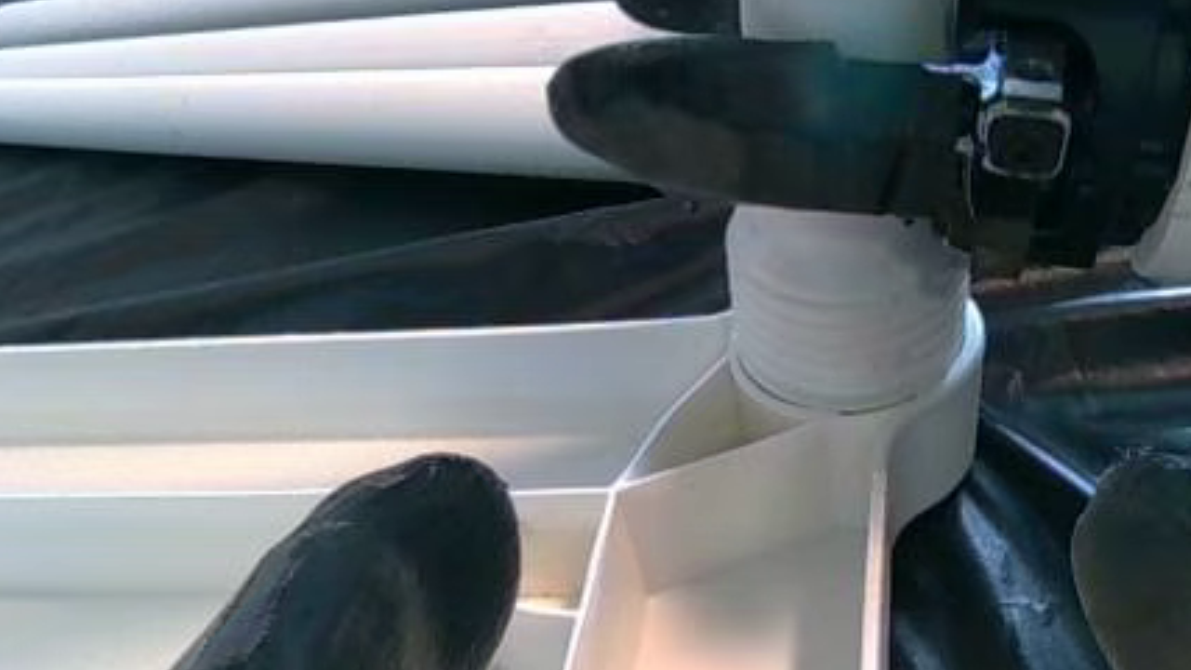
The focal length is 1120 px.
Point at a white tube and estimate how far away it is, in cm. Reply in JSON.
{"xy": [481, 121], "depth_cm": 39.1}
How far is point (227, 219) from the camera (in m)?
0.435
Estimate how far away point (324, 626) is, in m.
0.070
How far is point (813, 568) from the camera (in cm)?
24.7
